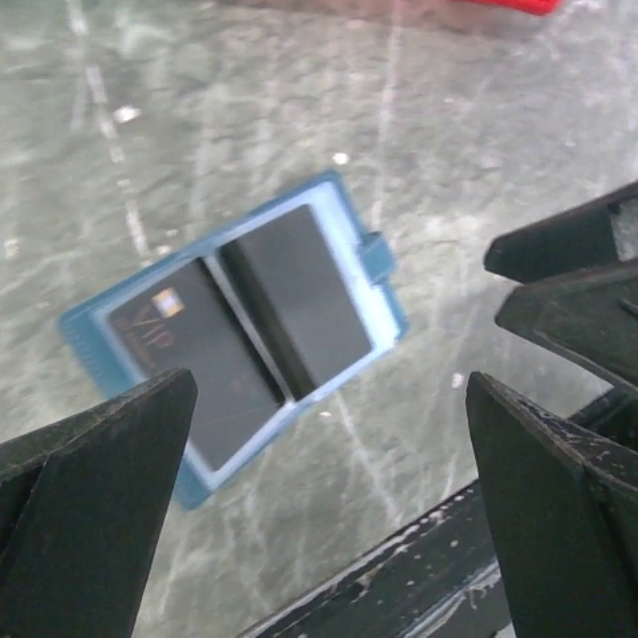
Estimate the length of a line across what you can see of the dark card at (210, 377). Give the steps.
Actual size ≈ 8.4 cm
Edges: (152, 287), (249, 438)
Size in the image = √((249 - 152)² + (438 - 287)²) = 179 px
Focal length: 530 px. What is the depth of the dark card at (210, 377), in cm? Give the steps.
Distance = focal length × actual size / size in the image = 530 × 8.4 / 179 = 24.9 cm
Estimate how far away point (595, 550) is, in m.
0.078
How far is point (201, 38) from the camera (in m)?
0.244
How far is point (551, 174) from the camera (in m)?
0.401
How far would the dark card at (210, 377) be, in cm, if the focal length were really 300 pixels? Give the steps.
Distance = focal length × actual size / size in the image = 300 × 8.4 / 179 = 14.1 cm
